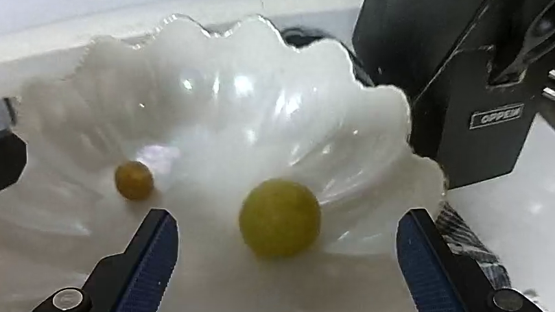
**Question:** To carry something from the small grape at (134, 180) over to the large green grape at (280, 219), which direction in the camera image does the arm travel, right or left?
**Answer:** right

**Question:** Would the large green grape at (280, 219) have to move rightward in the image to sit directly above or below the small grape at (134, 180)?
**Answer:** no

